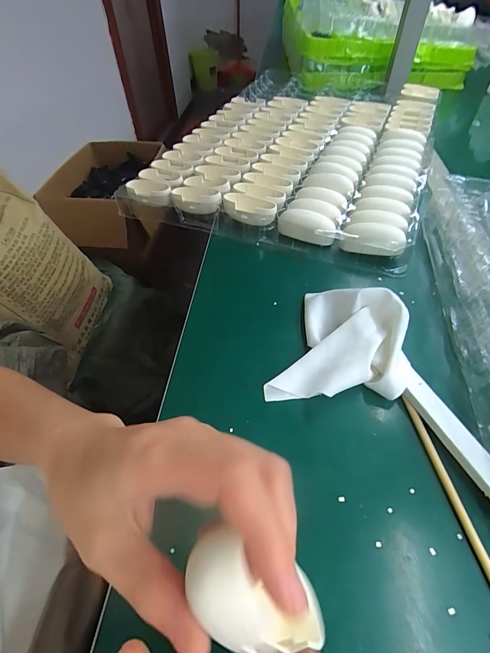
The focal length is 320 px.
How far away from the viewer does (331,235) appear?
369mm

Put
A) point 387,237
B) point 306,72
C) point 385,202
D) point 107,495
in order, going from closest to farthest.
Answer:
point 107,495, point 387,237, point 385,202, point 306,72

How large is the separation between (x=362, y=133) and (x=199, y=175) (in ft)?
0.956

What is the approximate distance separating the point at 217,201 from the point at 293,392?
0.876 feet

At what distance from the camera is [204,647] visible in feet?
0.327

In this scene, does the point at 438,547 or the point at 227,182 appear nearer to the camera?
the point at 438,547

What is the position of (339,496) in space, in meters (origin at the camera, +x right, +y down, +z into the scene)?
(0.063, 0.114, 0.215)

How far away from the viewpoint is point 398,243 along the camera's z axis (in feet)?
1.131

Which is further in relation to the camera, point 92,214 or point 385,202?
point 92,214

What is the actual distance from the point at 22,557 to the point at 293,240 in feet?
1.363

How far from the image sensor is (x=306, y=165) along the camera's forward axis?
461 millimetres

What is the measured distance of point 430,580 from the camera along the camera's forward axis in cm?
18.5

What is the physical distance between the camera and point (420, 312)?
32.0 centimetres

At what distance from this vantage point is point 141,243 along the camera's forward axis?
1.137m

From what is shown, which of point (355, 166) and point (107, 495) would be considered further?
point (355, 166)

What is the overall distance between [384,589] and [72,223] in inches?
49.28

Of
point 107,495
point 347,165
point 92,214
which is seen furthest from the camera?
point 92,214

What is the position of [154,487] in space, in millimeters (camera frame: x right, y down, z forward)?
(-32, 56, 112)

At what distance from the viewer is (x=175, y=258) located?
1.140 m

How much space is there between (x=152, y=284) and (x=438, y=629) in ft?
3.953

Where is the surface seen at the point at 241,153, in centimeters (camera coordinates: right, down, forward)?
(-0.6, -26.7, 49.5)

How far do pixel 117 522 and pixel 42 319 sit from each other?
2.678 feet

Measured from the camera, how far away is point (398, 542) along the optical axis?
197 mm
